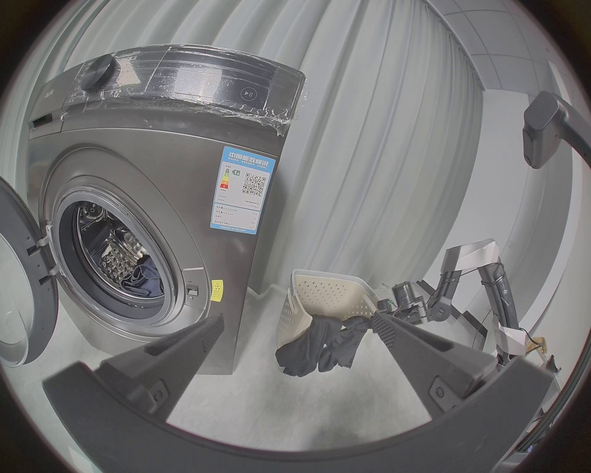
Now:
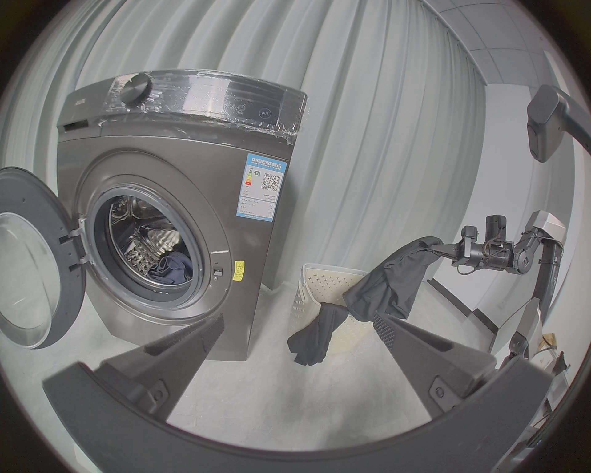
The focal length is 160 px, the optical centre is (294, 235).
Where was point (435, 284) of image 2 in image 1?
[425, 285]
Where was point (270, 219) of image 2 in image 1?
[252, 231]
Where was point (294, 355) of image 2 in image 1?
[282, 368]
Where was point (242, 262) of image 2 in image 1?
[220, 282]
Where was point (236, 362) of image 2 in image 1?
[222, 376]
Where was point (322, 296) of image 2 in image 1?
[312, 303]
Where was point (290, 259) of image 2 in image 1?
[278, 263]
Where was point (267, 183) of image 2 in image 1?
[248, 187]
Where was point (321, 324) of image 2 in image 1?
[312, 337]
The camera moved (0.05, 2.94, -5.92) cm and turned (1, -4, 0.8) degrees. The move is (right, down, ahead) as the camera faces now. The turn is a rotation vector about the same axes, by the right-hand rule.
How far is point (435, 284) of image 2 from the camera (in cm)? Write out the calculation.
Same point in image 1: (425, 285)
Lens distortion: too large to triangulate
Depth by eye: about 147.3 cm
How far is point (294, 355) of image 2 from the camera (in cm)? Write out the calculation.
Same point in image 1: (282, 368)
Lens distortion: too large to triangulate
Depth by eye: about 61.1 cm
